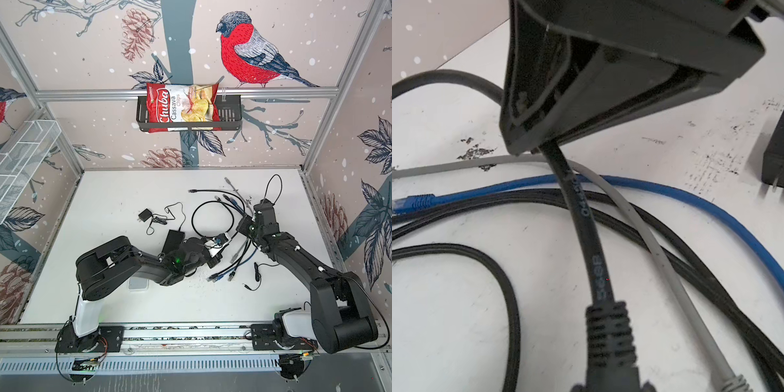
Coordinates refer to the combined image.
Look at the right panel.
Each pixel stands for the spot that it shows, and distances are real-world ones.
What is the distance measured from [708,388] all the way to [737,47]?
0.443ft

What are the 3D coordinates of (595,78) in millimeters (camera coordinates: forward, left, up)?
(82, -2, 25)

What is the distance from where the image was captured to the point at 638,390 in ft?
0.26

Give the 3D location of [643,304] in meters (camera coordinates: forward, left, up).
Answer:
(0.191, -0.030, -0.054)

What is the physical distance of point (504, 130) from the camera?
0.14m

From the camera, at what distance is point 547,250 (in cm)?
23.5

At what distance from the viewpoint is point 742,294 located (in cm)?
17.9

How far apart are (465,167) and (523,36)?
0.755 feet

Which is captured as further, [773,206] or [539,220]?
[539,220]

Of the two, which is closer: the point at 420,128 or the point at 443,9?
the point at 420,128

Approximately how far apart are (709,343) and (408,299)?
0.19 meters

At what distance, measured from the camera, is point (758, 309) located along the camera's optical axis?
172mm

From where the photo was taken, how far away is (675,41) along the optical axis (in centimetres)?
7.0

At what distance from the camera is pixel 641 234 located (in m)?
0.21

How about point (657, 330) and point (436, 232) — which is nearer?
point (657, 330)

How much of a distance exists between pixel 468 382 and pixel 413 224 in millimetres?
129

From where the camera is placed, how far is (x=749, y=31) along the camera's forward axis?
0.279 ft

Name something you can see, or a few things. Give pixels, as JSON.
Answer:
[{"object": "black cable", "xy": [592, 258]}]
